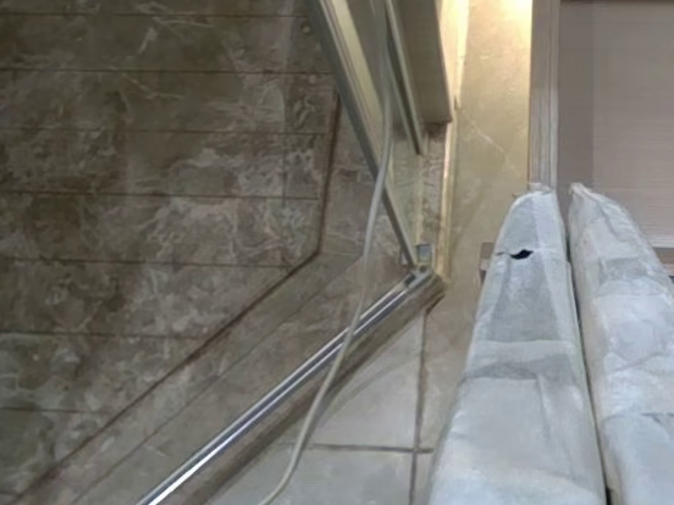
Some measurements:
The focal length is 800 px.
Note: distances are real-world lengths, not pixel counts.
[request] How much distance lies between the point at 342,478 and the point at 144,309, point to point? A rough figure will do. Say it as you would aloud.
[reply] Twenty-five centimetres
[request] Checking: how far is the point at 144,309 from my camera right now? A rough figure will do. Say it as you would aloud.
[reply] Eighty-one centimetres
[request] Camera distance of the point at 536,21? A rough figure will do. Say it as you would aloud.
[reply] Forty-eight centimetres
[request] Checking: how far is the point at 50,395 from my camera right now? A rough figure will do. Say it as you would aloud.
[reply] Seventy-nine centimetres
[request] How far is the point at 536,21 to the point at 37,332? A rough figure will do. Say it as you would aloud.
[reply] Fifty-seven centimetres
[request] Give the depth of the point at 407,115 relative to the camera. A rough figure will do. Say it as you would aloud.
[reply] Seventy-three centimetres
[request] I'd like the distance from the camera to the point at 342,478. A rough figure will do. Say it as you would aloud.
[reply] Seventy-three centimetres
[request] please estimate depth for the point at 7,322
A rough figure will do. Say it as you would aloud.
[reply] Eighty-three centimetres
